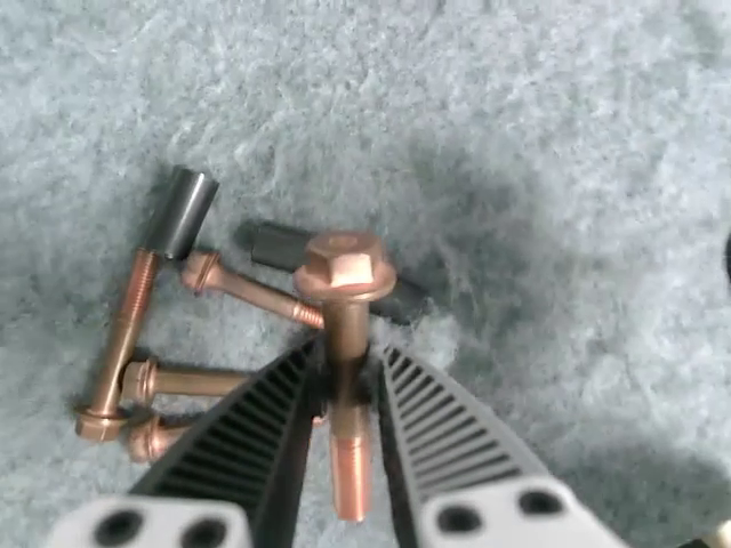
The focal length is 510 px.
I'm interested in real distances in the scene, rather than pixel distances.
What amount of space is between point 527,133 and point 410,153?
0.160 feet

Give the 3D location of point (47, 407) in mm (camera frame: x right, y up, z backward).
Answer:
(-125, -53, -204)

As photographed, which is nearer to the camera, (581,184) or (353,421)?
(353,421)

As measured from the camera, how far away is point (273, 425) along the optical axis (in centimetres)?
9.8

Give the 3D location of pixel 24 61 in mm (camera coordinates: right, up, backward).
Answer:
(-136, 84, -205)

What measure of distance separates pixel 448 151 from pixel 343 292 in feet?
0.41

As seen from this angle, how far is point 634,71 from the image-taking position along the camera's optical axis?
0.21 meters

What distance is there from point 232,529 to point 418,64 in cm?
18.9

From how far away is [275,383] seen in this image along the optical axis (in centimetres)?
11.2

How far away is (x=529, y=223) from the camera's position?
0.698 ft

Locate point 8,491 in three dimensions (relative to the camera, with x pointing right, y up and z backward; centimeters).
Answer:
(-14.1, -8.7, -20.3)

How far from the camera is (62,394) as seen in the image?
0.671 ft

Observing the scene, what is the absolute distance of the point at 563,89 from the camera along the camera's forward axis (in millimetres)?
214

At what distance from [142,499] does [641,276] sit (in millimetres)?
204

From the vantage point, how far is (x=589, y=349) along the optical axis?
0.21 metres

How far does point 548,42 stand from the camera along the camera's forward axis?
0.701 feet

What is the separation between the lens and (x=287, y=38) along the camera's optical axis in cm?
20.9

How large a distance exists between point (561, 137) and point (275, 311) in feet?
0.45

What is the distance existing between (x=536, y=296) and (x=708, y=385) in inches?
3.23

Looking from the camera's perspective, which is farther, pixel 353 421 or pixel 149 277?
pixel 149 277

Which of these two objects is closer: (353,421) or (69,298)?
(353,421)
